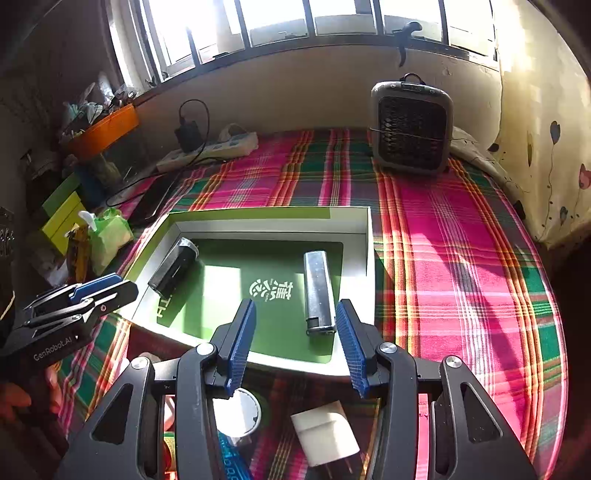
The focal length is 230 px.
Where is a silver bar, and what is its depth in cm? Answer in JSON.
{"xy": [318, 292], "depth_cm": 17.9}
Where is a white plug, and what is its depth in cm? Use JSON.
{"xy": [325, 436], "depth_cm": 10.0}
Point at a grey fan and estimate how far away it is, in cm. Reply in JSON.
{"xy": [412, 127], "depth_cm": 24.1}
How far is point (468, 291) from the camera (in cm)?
16.1
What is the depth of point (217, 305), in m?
0.198
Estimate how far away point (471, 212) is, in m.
0.224
